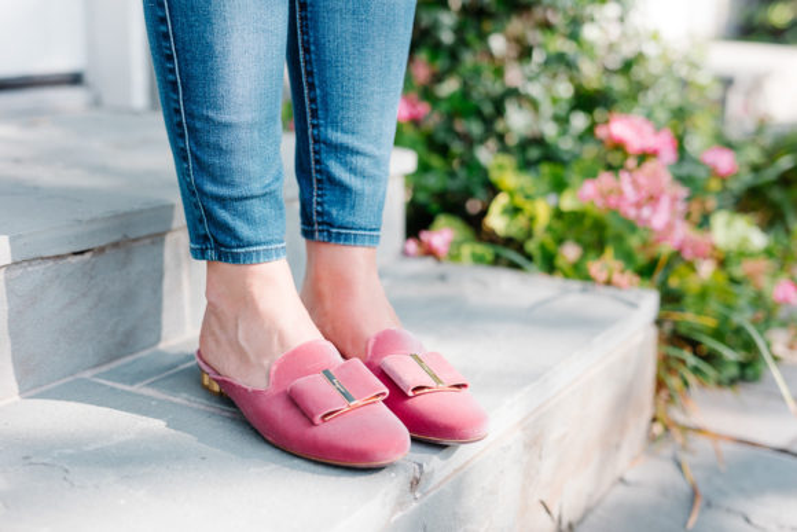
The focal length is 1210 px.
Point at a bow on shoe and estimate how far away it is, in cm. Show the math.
Location: (337, 391)
Endpoints: (294, 400), (381, 382)
Size in the image = √((381 - 294)² + (400 - 382)²) = 89 px
True size ≈ 8.5 cm
Depth = focal length · true size / size in the image = 1210 · 8.5 / 89 = 115.6 cm
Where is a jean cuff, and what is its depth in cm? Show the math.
Location: (241, 255)
Endpoints: (191, 255), (285, 253)
Size in the image = √((285 - 191)² + (255 - 253)²) = 94 px
True size ≈ 9.3 cm
Depth = focal length · true size / size in the image = 1210 · 9.3 / 94 = 119.7 cm
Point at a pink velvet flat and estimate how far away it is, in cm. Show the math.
Location: (318, 408)
Endpoints: (197, 362), (408, 439)
Size in the image = √((408 - 197)² + (439 - 362)²) = 225 px
True size ≈ 21.6 cm
Depth = focal length · true size / size in the image = 1210 · 21.6 / 225 = 116.2 cm
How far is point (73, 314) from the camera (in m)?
1.330
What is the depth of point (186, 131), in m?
1.160
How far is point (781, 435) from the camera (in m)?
1.784
